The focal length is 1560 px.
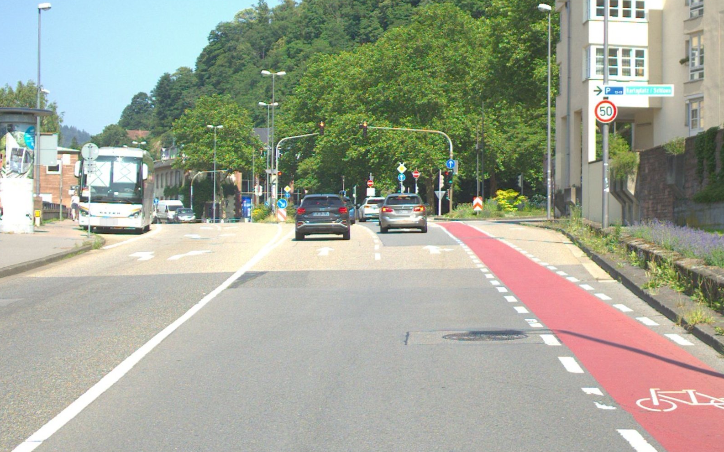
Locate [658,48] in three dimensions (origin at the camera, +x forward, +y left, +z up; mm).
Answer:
(71621, -13625, 8136)

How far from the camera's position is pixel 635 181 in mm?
61850

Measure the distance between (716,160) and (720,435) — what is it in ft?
141

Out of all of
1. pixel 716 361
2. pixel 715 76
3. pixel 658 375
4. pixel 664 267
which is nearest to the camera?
pixel 658 375

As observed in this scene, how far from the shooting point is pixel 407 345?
14.9 m

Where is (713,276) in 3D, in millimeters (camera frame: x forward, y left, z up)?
(18297, -4119, -585)

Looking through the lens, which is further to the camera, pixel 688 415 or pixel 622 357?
pixel 622 357

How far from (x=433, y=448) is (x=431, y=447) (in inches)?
3.3

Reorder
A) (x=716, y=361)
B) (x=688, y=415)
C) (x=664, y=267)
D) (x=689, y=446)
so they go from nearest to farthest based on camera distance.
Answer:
(x=689, y=446)
(x=688, y=415)
(x=716, y=361)
(x=664, y=267)

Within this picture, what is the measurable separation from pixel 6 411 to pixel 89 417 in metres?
0.75

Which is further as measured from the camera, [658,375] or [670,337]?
[670,337]

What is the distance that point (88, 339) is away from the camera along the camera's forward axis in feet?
53.6

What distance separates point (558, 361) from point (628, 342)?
1826 mm

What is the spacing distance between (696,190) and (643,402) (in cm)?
4370

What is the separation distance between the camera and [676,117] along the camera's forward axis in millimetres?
71658

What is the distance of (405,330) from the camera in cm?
1658

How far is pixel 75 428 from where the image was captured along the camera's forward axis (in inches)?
398

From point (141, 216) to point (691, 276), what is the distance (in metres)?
45.2

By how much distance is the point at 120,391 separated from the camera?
1193 centimetres

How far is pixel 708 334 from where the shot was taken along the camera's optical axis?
15.4 metres

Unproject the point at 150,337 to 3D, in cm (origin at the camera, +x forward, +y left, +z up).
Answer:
(1634, 220, -115)

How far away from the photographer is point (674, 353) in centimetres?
1412

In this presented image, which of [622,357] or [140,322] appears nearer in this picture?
[622,357]
